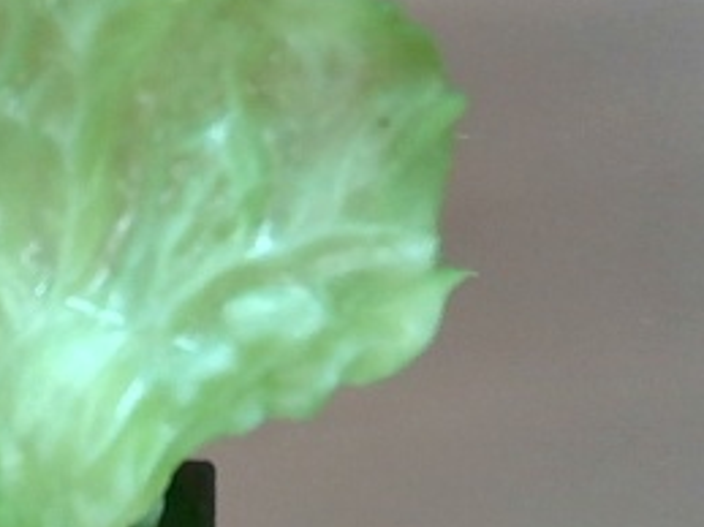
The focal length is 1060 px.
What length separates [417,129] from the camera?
0.142 metres

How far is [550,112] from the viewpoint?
45.8 cm

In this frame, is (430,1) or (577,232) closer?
(430,1)

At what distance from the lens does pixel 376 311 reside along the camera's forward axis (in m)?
0.144

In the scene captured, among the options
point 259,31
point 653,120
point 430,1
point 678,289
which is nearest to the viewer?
point 259,31

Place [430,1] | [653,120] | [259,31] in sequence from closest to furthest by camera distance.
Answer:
[259,31] → [430,1] → [653,120]

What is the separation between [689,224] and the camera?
1.601 feet

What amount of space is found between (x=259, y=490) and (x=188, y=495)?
0.357 meters

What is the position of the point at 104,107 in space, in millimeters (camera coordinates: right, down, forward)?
(-30, -19, 126)

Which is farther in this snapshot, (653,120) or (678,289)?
(678,289)

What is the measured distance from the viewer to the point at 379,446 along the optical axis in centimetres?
50.2

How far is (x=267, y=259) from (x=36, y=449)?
37 mm

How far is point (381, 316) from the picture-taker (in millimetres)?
144

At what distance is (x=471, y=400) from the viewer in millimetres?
501

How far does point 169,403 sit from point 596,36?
0.357 metres

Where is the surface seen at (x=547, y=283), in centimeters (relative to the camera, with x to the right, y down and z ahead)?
(8.5, 0.8, 48.6)

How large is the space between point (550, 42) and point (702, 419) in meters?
0.199

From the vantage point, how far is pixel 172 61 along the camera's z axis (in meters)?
0.128

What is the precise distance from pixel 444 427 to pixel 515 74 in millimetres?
166

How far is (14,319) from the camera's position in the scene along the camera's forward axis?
0.128 m

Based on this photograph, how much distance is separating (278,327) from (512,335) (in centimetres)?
36.4

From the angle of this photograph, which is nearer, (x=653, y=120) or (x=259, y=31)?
(x=259, y=31)

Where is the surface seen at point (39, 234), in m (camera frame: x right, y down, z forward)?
(-0.039, -0.003, 0.127)
